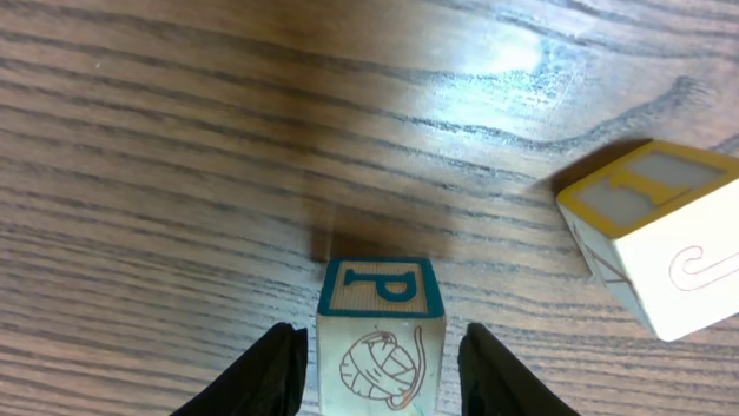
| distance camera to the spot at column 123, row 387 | 5 in |
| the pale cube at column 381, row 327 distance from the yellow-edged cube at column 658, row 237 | 2 in |
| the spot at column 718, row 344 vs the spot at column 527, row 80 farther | the spot at column 718, row 344 |
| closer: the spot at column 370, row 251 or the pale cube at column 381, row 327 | the pale cube at column 381, row 327 |
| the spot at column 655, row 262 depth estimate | 3 in |
